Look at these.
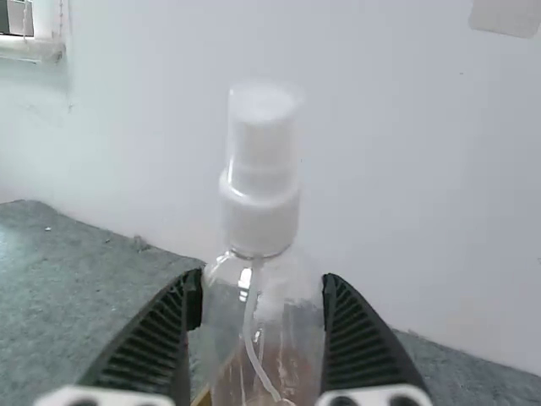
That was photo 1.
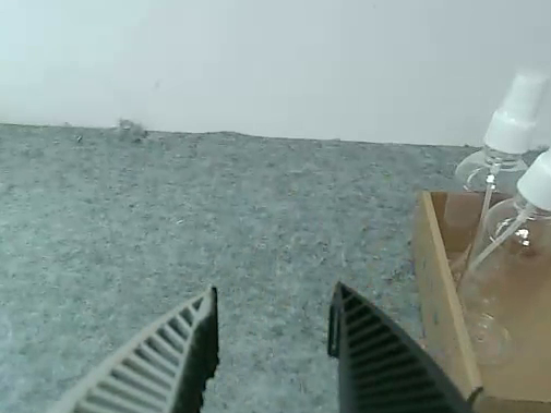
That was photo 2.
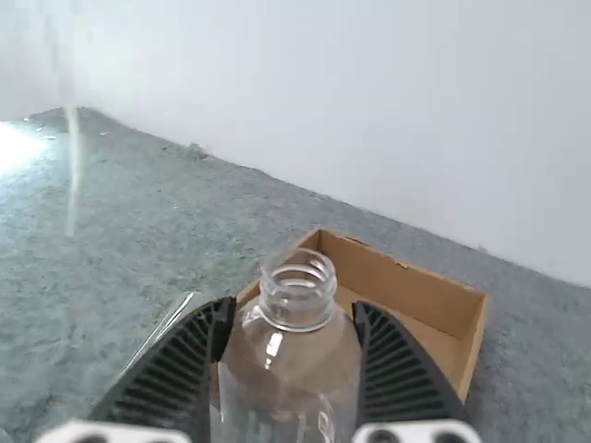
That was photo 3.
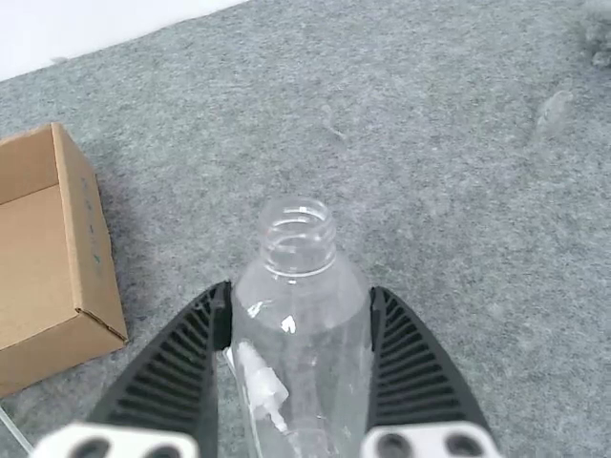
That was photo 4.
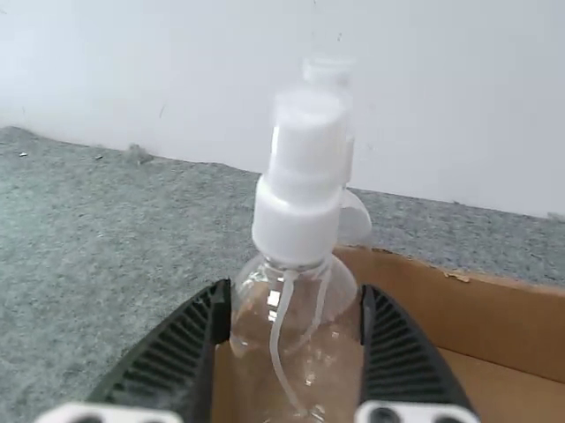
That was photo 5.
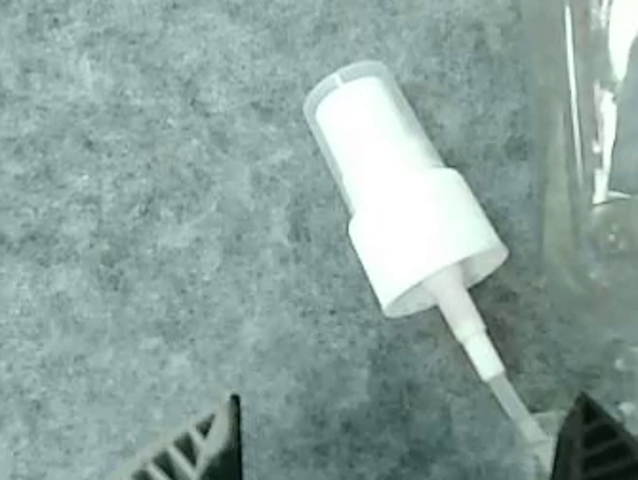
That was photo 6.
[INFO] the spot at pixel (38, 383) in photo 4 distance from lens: 27.0 centimetres
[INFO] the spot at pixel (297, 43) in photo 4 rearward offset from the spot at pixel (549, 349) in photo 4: 21.5 centimetres
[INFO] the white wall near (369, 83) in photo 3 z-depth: 48.4 centimetres
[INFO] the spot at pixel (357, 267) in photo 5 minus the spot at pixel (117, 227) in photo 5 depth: -12.7 centimetres
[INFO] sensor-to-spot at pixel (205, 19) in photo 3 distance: 54.9 centimetres
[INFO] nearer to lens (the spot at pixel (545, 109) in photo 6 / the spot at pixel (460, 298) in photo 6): the spot at pixel (460, 298) in photo 6
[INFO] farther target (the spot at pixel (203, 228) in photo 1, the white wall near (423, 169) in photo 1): the spot at pixel (203, 228) in photo 1
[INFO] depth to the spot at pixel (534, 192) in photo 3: 45.2 centimetres
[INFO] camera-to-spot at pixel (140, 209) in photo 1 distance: 58.7 centimetres
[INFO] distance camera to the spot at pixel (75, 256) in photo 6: 16.3 centimetres
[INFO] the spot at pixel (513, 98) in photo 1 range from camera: 36.4 centimetres
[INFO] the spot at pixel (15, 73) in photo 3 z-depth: 78.9 centimetres
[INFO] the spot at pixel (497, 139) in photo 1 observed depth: 37.8 centimetres
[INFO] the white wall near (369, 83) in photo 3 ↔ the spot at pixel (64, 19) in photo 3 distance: 52.4 centimetres
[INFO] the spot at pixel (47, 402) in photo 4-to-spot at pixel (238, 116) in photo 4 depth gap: 15.2 centimetres
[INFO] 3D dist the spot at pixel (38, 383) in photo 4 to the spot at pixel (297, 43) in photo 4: 40.5 centimetres
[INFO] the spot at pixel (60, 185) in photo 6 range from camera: 16.9 centimetres
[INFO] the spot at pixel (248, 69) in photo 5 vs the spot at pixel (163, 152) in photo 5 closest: the spot at pixel (248, 69) in photo 5
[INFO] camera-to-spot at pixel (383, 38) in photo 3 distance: 45.7 centimetres
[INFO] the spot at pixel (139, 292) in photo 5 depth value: 26.1 centimetres
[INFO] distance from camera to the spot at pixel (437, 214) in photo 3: 51.2 centimetres
